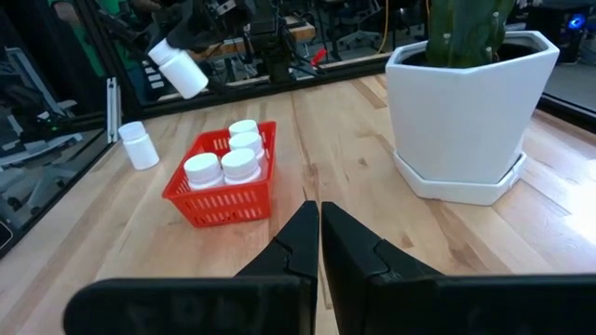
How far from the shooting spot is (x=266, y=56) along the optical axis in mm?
677

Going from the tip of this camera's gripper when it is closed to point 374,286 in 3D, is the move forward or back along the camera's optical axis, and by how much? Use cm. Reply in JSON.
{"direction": "back", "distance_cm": 5.2}

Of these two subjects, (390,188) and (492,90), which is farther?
(390,188)

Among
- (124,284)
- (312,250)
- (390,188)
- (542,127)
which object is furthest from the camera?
(542,127)

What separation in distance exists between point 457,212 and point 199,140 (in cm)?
32.0

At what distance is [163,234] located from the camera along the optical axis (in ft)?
1.135

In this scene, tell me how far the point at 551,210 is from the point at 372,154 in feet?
0.646

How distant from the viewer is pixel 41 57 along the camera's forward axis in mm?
2738

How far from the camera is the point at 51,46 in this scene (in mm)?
2702

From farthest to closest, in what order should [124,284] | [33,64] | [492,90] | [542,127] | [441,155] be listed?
[33,64] → [542,127] → [441,155] → [492,90] → [124,284]

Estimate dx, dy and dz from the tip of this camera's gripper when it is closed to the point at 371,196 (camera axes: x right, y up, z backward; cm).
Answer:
(7.2, -1.6, -22.8)

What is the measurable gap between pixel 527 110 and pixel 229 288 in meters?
0.302

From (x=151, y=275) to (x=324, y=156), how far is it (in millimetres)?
257

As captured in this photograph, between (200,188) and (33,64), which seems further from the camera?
(33,64)

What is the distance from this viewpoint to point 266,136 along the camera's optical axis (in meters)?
0.398

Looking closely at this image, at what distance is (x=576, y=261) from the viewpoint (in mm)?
229

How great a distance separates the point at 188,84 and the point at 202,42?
0.194ft

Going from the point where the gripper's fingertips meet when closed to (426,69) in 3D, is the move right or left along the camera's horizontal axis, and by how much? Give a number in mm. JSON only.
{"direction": "right", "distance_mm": 96}

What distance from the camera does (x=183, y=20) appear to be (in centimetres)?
37.6

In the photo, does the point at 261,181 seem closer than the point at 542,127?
Yes

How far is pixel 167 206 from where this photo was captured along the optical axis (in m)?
0.393

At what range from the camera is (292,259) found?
0.065 metres

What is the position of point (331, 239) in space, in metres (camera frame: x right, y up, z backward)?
(0.010, -0.021, -0.085)

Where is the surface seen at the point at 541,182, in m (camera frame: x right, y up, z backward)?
(0.252, -0.018, -0.307)

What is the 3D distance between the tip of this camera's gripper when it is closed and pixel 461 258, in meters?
0.199

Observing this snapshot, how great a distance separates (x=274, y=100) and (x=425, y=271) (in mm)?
634

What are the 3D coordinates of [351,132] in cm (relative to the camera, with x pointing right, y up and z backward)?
(8.7, 5.2, -47.9)
